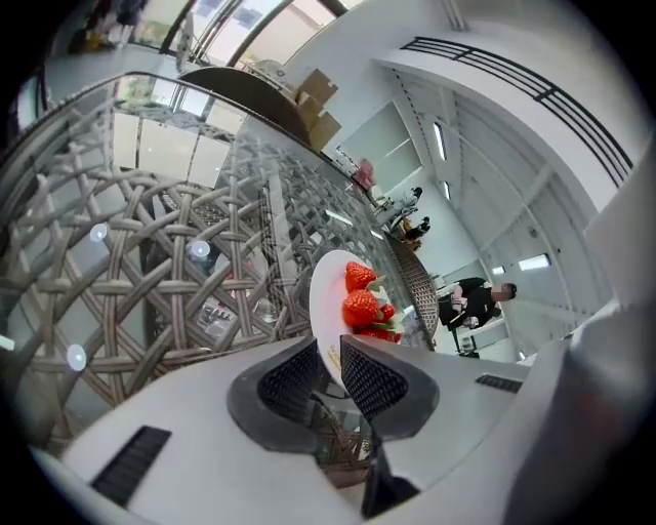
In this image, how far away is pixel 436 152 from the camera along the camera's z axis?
3396 mm

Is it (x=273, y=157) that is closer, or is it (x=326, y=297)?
(x=326, y=297)

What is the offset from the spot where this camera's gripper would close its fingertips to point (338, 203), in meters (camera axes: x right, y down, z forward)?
(0.012, -0.166, 0.181)

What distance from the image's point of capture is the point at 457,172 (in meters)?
2.90

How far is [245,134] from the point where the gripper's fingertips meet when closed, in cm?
29.6

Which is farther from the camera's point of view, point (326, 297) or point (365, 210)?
point (365, 210)

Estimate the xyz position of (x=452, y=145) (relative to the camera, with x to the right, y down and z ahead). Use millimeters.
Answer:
(2642, -2470, 2291)

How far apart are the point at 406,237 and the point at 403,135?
10.269 ft

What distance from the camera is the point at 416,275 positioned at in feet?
2.09

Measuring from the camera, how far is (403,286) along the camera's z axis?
0.32 meters

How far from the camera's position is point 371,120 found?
9.714ft

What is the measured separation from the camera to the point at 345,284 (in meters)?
0.18

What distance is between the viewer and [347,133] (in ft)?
10.53

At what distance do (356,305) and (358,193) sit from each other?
14.20 inches

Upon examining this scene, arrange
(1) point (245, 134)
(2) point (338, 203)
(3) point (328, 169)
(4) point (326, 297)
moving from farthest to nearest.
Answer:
(3) point (328, 169), (2) point (338, 203), (1) point (245, 134), (4) point (326, 297)

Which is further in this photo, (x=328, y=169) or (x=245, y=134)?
(x=328, y=169)

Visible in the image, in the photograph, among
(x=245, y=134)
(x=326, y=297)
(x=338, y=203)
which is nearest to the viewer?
(x=326, y=297)

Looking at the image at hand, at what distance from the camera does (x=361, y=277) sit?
0.580 feet

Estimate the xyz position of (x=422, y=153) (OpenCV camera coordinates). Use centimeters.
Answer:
(308.8, -352.7, 399.5)

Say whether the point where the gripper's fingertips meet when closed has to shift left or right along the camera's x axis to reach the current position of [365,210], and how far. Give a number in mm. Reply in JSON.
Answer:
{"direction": "right", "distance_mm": 87}

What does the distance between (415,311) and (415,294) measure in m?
0.33

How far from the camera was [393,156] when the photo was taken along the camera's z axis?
13.469ft

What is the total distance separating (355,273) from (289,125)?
2.085ft

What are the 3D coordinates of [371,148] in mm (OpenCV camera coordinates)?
(1218, -3188, 3720)

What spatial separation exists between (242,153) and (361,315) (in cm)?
24.6

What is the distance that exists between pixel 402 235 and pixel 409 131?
123.28 inches
